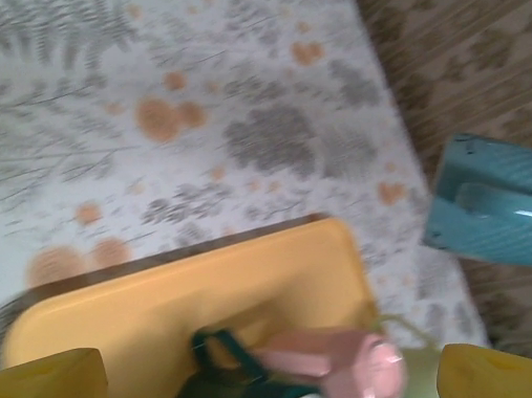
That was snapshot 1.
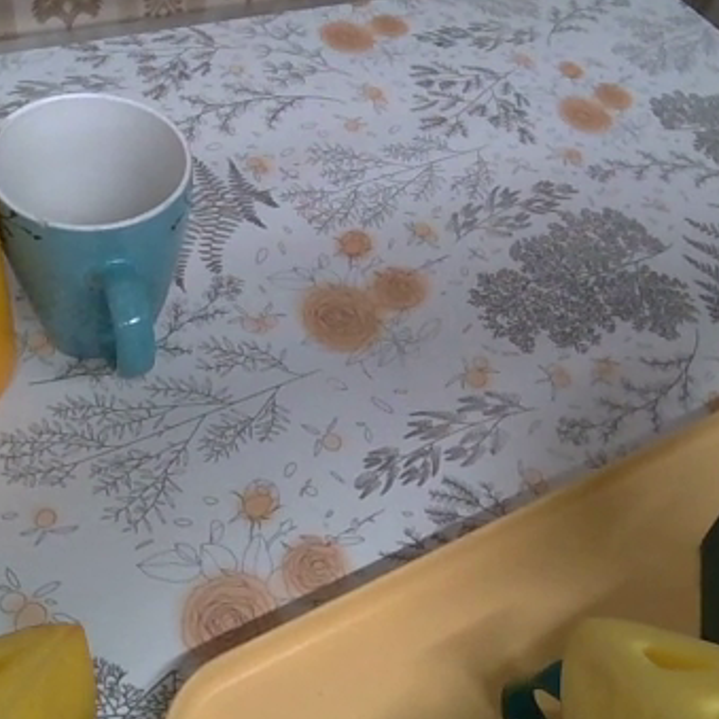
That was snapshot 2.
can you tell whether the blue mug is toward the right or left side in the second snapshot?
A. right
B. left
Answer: B
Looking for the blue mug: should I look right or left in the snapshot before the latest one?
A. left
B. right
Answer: B
